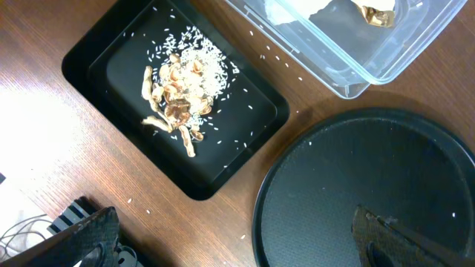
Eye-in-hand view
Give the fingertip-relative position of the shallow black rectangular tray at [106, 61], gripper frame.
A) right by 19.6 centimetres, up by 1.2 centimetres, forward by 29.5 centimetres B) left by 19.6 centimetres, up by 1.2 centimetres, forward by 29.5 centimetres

B

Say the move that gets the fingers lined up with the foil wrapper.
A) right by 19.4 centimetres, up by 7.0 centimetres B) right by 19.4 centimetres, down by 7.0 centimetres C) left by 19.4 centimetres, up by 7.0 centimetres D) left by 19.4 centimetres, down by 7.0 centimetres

A

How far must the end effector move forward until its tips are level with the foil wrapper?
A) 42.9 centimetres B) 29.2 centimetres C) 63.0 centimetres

B

